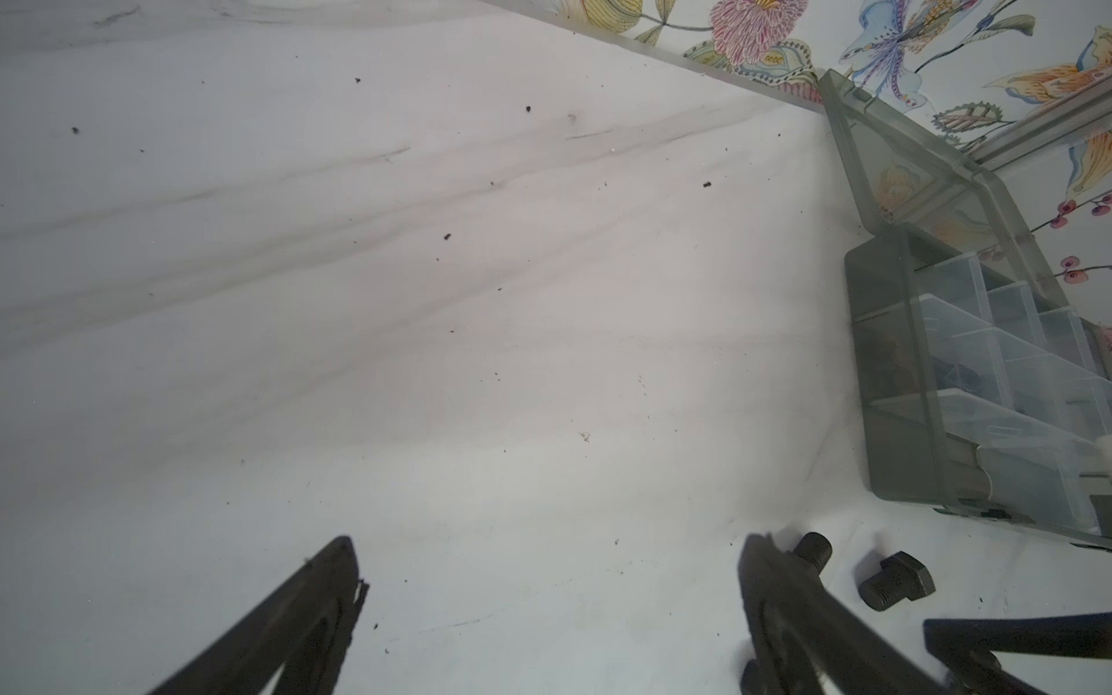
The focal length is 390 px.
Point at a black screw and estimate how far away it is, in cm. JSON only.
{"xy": [901, 580], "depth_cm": 24.2}
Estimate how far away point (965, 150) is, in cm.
54.7
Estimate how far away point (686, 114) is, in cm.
31.4
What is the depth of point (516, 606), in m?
0.177
